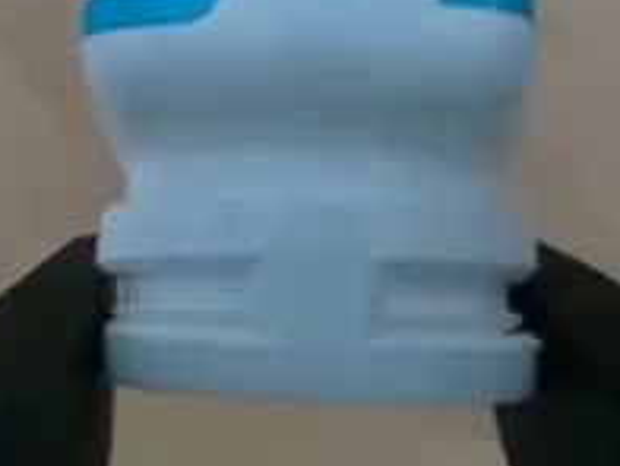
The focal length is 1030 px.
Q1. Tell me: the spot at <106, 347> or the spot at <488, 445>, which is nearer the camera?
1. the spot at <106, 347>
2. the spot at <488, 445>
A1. 1.

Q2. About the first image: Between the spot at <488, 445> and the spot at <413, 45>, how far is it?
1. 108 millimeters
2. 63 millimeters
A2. 1.

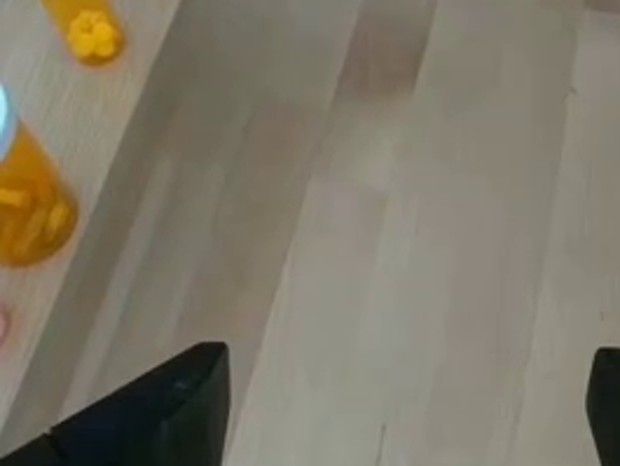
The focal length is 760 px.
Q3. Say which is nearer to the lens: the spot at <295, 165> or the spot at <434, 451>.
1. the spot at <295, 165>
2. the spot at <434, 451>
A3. 2.

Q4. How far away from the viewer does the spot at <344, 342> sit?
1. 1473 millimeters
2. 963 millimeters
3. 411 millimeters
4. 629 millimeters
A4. 3.

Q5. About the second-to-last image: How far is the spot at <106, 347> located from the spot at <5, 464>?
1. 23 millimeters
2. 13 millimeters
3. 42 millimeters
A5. 1.

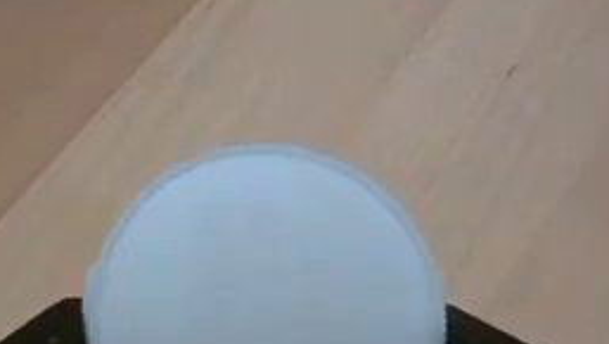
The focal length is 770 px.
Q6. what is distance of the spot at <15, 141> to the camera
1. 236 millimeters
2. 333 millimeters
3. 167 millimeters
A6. 3.

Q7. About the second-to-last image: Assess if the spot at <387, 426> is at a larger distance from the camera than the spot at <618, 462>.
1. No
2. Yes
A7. 2.

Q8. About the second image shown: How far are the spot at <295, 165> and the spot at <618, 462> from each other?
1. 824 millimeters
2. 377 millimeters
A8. 2.

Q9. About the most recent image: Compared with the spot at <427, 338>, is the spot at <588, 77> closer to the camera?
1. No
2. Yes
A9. 1.

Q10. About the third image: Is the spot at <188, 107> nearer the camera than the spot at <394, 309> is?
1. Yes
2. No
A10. 2.

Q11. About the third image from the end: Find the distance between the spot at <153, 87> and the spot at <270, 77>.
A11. 10 millimeters

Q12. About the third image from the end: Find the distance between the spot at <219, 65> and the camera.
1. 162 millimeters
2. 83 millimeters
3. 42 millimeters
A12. 2.

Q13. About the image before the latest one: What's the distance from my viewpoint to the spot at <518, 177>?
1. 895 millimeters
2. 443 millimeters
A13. 2.

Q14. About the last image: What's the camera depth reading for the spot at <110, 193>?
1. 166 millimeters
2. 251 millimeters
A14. 1.

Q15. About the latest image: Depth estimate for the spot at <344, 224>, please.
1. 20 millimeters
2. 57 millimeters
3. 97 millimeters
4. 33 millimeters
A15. 3.

